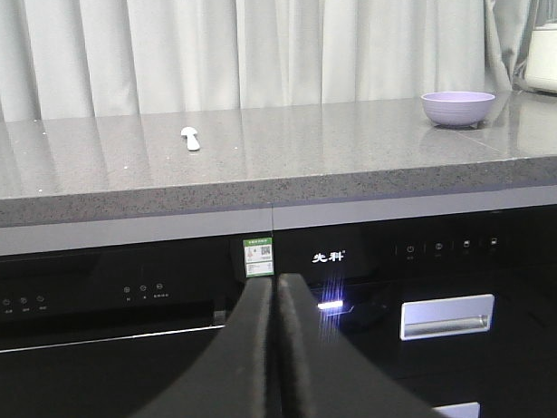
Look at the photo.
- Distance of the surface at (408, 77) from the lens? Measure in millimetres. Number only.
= 1248
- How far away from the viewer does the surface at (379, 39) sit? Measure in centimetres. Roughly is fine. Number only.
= 122
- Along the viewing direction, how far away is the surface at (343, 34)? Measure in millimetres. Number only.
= 1176
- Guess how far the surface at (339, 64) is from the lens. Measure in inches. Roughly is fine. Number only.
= 48
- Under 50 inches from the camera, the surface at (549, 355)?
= yep
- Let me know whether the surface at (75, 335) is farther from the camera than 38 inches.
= nope
